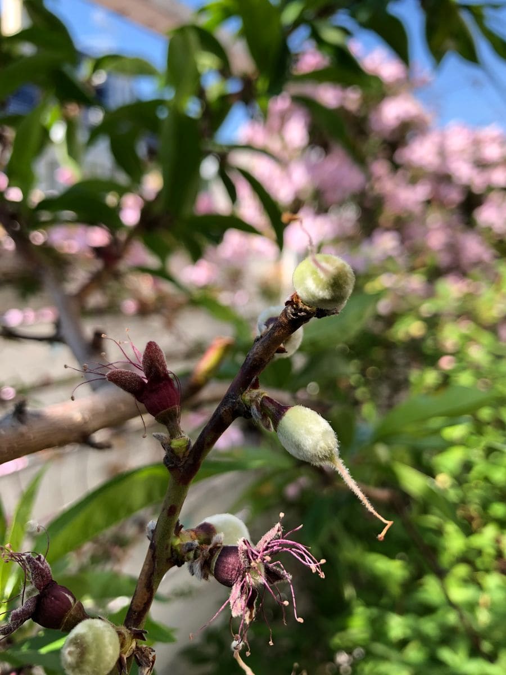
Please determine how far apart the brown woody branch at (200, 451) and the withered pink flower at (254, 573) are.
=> 23 millimeters
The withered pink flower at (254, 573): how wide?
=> 18 millimeters
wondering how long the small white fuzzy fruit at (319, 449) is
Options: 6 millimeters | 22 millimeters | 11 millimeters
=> 22 millimeters
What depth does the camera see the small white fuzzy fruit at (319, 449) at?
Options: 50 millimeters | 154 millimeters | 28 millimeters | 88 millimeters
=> 88 millimeters
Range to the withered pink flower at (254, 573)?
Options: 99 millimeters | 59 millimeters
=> 99 millimeters
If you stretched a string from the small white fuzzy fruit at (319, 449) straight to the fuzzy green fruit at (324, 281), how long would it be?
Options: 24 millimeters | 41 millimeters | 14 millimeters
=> 24 millimeters
